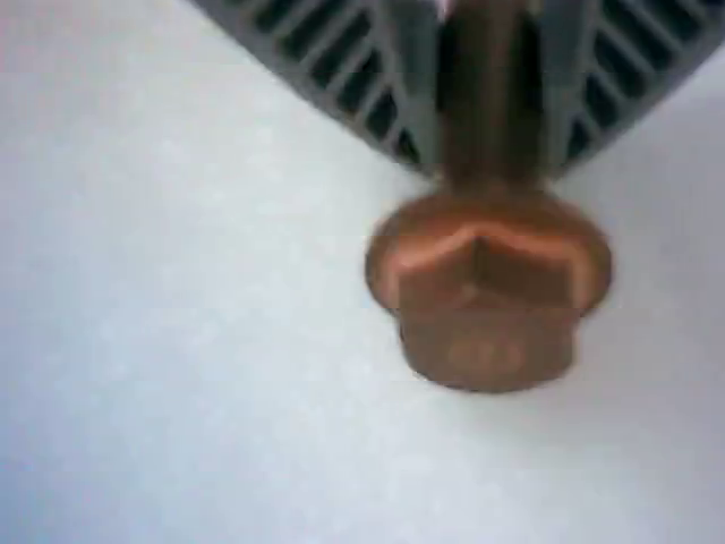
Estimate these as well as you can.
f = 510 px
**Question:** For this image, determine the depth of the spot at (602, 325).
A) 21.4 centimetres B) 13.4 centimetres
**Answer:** B

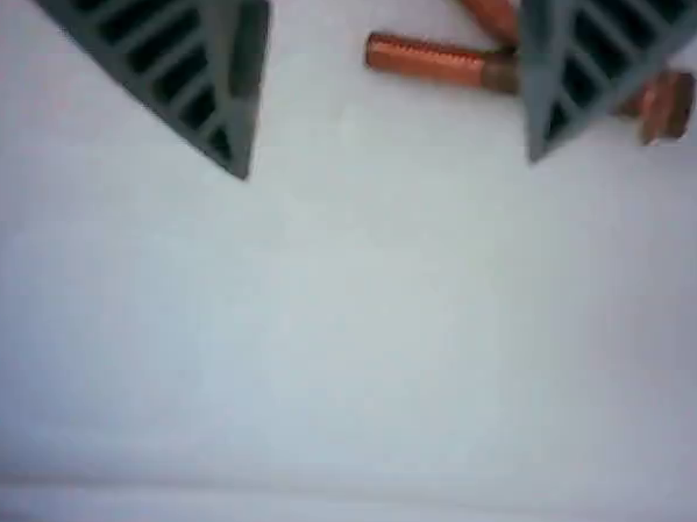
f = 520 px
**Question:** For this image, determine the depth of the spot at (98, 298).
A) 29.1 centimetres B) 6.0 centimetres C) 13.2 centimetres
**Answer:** A

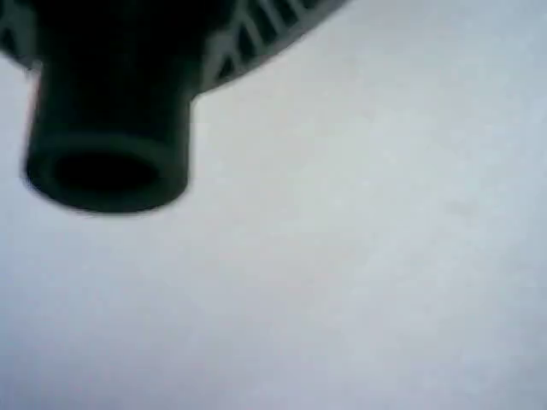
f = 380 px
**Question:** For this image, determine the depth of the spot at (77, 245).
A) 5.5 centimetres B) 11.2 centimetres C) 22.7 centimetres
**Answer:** C

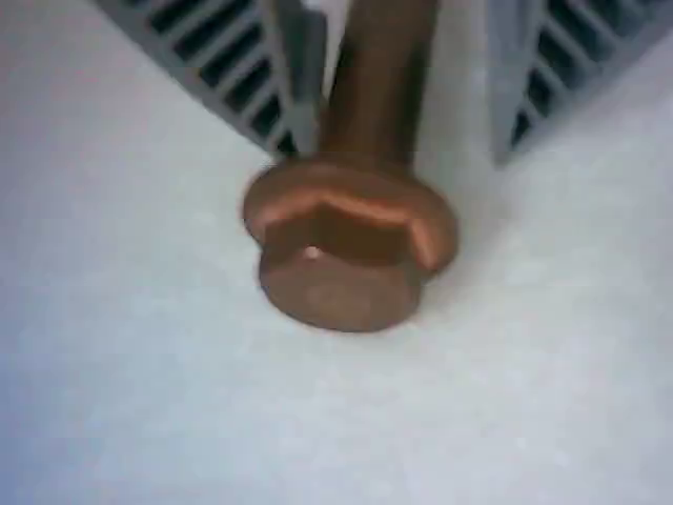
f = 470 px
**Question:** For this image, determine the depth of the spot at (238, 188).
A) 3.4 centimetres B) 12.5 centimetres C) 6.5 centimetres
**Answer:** B

